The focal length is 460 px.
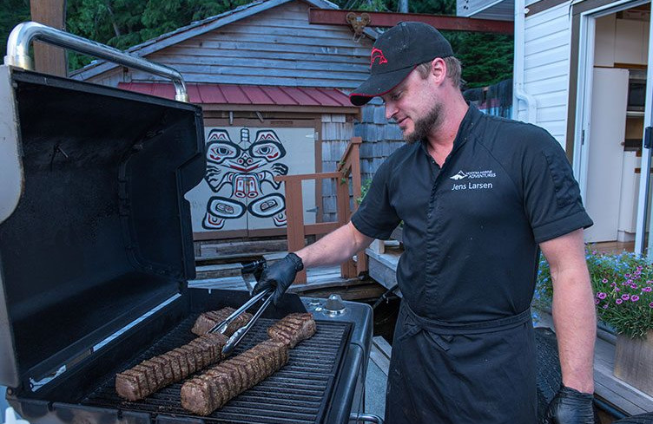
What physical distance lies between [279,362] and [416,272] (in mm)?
687

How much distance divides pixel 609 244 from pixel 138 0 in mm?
19569

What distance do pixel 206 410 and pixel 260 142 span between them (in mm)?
7069

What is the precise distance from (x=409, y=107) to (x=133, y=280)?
1567mm

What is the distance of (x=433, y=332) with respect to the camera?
1934 millimetres

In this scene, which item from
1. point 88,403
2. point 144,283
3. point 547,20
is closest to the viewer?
point 88,403

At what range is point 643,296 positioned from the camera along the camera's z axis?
105 inches

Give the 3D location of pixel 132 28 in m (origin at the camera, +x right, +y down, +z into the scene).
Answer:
(-8.23, -7.80, 19.63)

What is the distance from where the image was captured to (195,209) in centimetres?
815

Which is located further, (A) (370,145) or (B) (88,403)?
(A) (370,145)

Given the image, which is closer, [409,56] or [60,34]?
[60,34]

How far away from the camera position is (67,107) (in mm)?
1661

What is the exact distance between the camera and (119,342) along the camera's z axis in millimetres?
1897

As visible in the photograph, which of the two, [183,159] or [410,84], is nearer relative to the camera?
[410,84]

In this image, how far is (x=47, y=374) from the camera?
1532mm

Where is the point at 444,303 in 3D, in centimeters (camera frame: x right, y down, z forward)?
(47, 37, 188)

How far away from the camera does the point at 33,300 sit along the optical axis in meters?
1.69

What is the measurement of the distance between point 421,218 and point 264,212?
6.81 meters

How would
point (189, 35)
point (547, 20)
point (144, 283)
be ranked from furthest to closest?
point (189, 35) → point (547, 20) → point (144, 283)

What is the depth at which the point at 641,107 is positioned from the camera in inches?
240

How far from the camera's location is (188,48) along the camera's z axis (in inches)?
334

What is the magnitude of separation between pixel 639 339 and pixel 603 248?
3.32m

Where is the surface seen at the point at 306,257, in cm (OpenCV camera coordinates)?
(-10, 24, 238)
